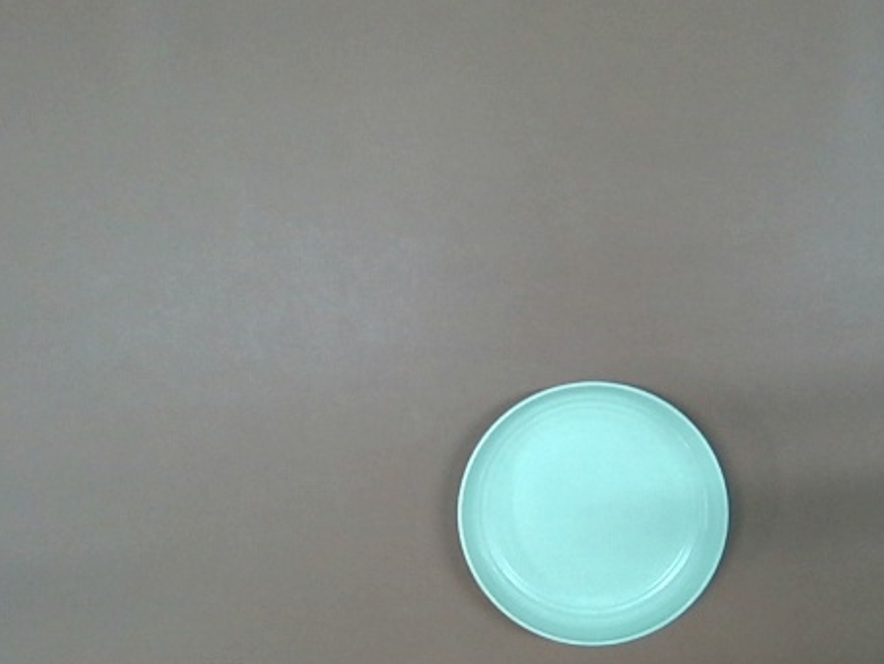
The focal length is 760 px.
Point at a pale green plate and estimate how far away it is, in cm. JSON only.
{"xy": [594, 513], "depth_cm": 58.3}
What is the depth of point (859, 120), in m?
0.552
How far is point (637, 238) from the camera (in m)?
0.565
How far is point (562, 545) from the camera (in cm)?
58.6
